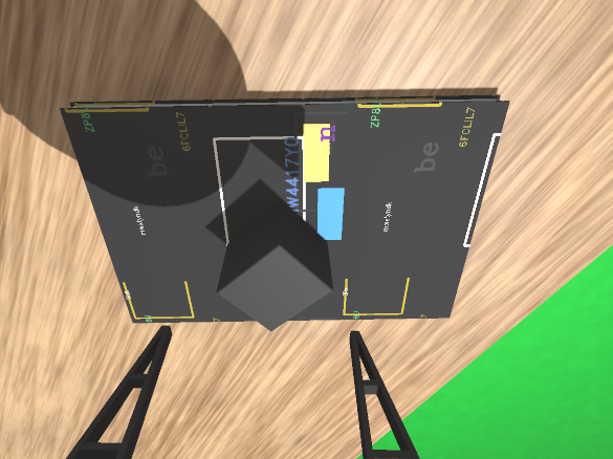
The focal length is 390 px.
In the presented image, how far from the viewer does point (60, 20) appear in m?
0.161

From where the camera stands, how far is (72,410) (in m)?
0.315

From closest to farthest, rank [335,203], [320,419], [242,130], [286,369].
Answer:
[242,130], [335,203], [286,369], [320,419]

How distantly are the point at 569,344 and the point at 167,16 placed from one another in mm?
1880

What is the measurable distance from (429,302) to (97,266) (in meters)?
0.203

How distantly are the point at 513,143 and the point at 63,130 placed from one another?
222 mm

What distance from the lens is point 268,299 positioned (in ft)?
0.607

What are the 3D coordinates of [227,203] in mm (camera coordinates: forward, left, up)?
(201, 41, 13)

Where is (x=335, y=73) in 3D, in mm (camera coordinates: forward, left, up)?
(177, -13, 71)

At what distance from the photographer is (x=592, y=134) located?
0.197 metres

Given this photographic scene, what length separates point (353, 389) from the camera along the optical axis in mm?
309

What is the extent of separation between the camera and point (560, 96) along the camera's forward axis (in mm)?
186

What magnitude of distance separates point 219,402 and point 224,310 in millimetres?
115

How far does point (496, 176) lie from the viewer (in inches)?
8.22

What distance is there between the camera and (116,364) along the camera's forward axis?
11.22 inches

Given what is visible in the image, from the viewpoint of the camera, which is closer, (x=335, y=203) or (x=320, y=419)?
(x=335, y=203)

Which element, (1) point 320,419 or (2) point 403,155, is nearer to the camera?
(2) point 403,155
